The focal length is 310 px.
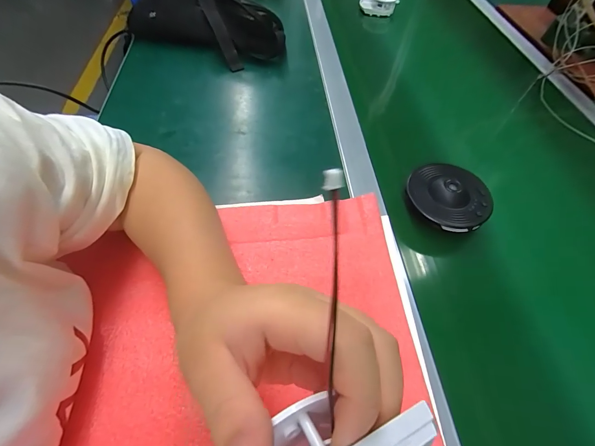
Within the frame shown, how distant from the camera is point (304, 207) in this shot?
0.36m

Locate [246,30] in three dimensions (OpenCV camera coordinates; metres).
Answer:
(-0.092, -0.351, 0.552)

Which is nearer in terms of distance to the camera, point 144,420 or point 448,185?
point 144,420

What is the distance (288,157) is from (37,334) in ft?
1.04

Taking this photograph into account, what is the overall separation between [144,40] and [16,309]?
584 mm

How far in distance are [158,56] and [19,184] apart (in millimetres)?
501

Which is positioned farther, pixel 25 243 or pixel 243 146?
pixel 243 146

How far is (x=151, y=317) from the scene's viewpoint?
28.1cm

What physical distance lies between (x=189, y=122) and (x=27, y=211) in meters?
0.30

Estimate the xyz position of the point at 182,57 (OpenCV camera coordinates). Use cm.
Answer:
(-21.3, -30.9, 56.8)

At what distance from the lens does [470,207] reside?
34.9 centimetres

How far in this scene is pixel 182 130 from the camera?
0.44 m

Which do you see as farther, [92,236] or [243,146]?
[243,146]

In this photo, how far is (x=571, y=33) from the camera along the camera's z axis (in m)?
0.61

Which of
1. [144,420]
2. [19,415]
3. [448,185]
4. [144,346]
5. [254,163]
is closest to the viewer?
[19,415]

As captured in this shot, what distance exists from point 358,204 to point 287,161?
0.13 m

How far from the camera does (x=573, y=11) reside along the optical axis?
59.6 cm

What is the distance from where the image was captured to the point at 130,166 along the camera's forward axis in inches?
10.10

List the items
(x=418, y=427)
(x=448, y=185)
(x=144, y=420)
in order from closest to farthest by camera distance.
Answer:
(x=418, y=427) → (x=144, y=420) → (x=448, y=185)

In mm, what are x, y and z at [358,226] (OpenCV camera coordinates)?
(67, 3, 338)

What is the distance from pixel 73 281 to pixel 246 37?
1.645 ft

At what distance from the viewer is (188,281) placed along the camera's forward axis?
0.597 ft

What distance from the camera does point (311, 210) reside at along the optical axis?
35.5cm
